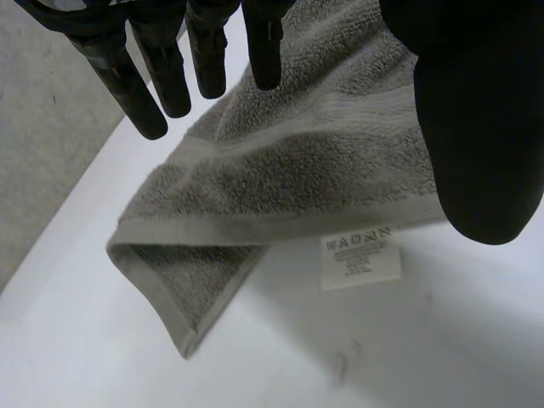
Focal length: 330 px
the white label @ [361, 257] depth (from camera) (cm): 18.0
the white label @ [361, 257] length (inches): 1.7
